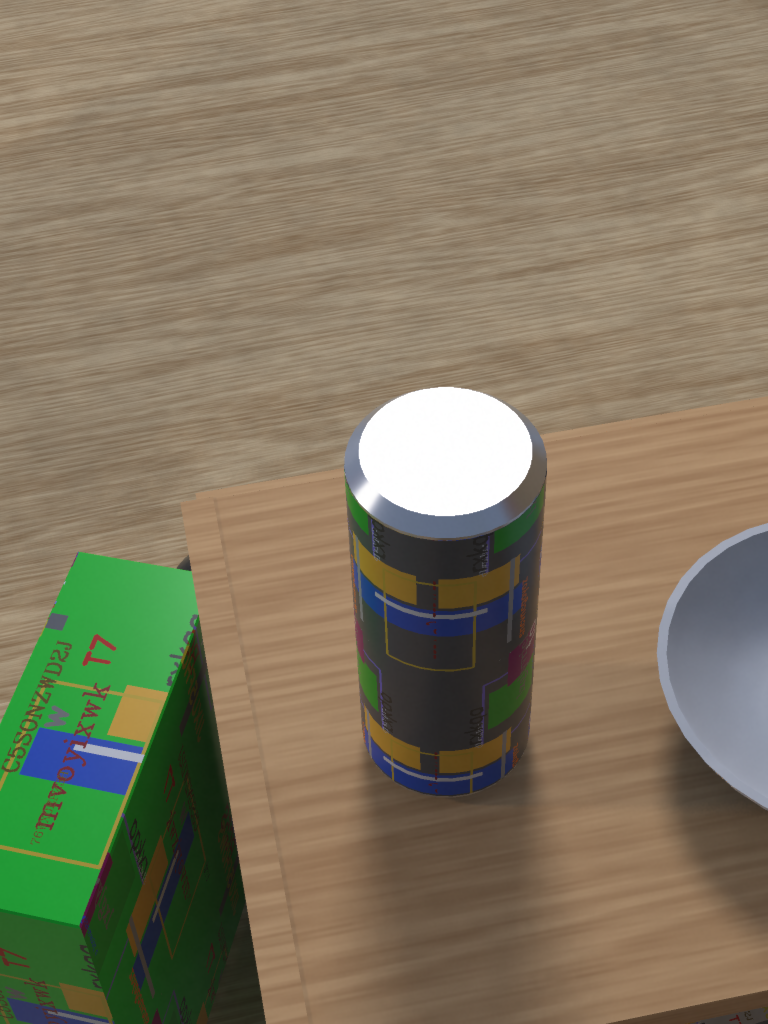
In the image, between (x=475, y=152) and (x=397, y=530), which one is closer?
(x=397, y=530)

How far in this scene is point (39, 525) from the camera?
179.7cm

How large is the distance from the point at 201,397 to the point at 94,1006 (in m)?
1.32

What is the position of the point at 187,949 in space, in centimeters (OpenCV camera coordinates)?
(-8.5, 18.8, 73.4)

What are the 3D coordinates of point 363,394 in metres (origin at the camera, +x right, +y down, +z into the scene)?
(-0.023, -0.131, 1.908)

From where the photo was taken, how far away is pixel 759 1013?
757 mm

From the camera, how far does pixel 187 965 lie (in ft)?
2.42

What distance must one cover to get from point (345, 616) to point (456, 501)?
0.502 feet

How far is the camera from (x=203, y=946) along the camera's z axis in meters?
0.76

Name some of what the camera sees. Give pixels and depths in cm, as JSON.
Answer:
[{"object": "can", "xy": [445, 585], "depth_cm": 44.4}]

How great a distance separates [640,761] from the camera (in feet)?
1.76

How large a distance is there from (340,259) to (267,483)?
1469mm

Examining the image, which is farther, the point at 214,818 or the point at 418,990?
the point at 214,818

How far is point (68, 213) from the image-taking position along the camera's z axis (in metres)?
2.12

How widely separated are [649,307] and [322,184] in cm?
45.4

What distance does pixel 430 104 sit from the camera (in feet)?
7.38

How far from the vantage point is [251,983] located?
31.72 inches
